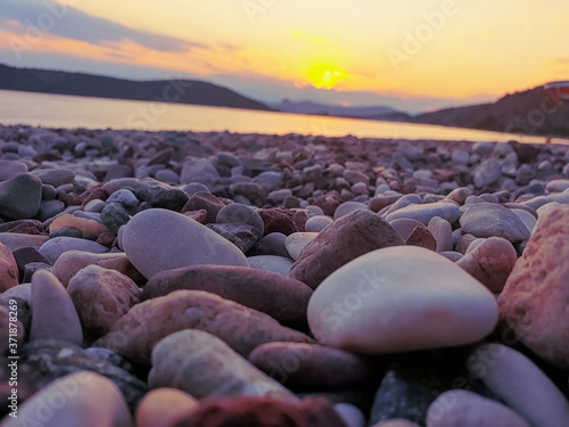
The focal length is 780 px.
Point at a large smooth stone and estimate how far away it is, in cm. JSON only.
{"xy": [194, 315], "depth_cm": 25.5}
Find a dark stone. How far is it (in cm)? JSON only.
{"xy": [238, 288], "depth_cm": 28.5}
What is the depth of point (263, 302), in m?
0.28
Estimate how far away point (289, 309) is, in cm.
28.3
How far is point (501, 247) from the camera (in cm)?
30.1
